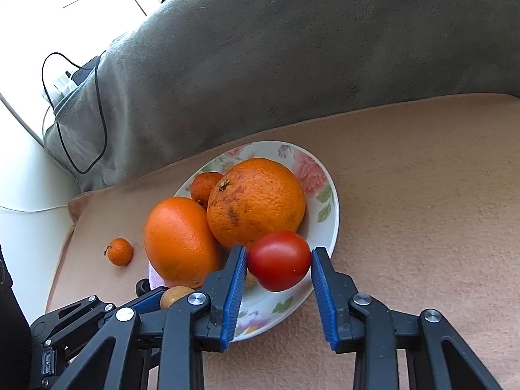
Compute the depth of the tomato at pixel (279, 260) in camera coordinates. Roughly is fine. 111 millimeters
Quick check: width of the tomato at pixel (279, 260)? Roughly is fine. 31 millimeters
How far back from the lens is the floral white plate at pixel (262, 310)? Roughly is fine. 140 millimeters
What distance is there between the floral white plate at pixel (262, 310) and the tomato at pixel (279, 260)? Roughly is fine. 53 millimeters
